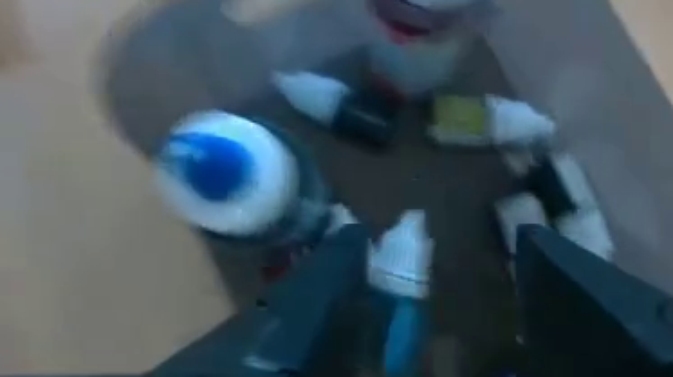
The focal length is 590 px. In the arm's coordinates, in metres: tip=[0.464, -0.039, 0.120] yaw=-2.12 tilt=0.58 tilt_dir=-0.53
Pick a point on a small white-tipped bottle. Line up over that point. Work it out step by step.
Small white-tipped bottle: at (401, 258)
Going straight down, the gripper lands at: (430, 275)
Error right in the picture ≈ -0.011 m
Error up in the picture ≈ 0.005 m
Picture right, in the arm's axes = (cos(yaw), sin(yaw)) = (cos(-2.12), sin(-2.12)) = (-0.522, -0.853)
Picture up, in the arm's axes = (-sin(yaw), cos(yaw)) = (0.853, -0.522)
Move = error right * picture right + error up * picture up = -0.011 * (-0.522, -0.853) + 0.005 * (0.853, -0.522) = (0.010, 0.007) m
Target = tip + move = (0.464, -0.039) + (0.010, 0.007) = (0.474, -0.032) m
Distance to move = sqrt(0.010^2 + 0.007^2) = 0.012 m
Lined up before moving (within 0.02 m)? 0.012 < 0.02, so yes
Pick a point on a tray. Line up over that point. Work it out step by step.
Tray: at (645, 177)
Going straight down, the gripper lands at: (430, 275)
Error right in the picture ≈ 0.090 m
Error up in the picture ≈ 0.040 m
Picture right, in the arm's axes = (cos(yaw), sin(yaw)) = (cos(-2.12), sin(-2.12)) = (-0.522, -0.853)
Picture up, in the arm's axes = (-sin(yaw), cos(yaw)) = (0.853, -0.522)
Move = error right * picture right + error up * picture up = 0.090 * (-0.522, -0.853) + 0.040 * (0.853, -0.522) = (-0.013, -0.098) m
Target = tip + move = (0.464, -0.039) + (-0.013, -0.098) = (0.451, -0.137) m
Distance to move = sqrt((-0.013)^2 + (-0.098)^2) = 0.099 m
Lined up before moving (within 0.02 m)? 0.099 >= 0.02, so no
